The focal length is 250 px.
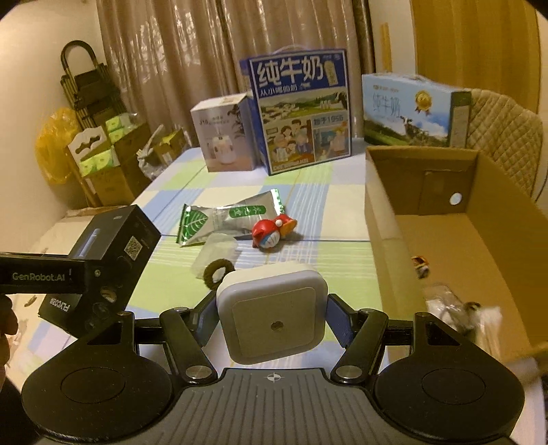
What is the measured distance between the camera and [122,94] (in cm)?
156.5

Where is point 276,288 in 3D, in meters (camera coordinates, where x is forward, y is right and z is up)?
(0.115, 0.002, -0.024)

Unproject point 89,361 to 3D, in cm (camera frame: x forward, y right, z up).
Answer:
(5.1, -5.0, -3.4)

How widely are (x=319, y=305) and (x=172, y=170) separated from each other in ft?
2.370

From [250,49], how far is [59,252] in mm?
1601

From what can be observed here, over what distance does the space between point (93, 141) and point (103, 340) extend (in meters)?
1.723

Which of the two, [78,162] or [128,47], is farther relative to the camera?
[128,47]

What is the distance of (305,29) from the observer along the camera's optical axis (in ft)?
3.610

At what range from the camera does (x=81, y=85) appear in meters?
1.221

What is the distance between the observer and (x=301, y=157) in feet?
1.911

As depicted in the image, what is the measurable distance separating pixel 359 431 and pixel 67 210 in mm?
1979

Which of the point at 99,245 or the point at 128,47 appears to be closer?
the point at 99,245

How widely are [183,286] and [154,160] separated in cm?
107.0

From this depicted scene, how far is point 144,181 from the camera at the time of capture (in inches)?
50.38

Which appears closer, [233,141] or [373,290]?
[373,290]

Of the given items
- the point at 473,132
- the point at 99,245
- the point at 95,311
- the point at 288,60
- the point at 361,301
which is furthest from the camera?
the point at 473,132

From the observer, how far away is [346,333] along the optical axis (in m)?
0.098

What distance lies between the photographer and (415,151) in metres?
0.334

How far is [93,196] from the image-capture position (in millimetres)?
1258

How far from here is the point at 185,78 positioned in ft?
4.658

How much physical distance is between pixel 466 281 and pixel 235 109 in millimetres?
557

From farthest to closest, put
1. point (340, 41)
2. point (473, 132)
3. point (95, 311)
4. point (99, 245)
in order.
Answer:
point (340, 41)
point (473, 132)
point (99, 245)
point (95, 311)

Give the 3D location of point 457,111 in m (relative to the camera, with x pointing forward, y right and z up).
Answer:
(0.400, 0.399, 0.272)
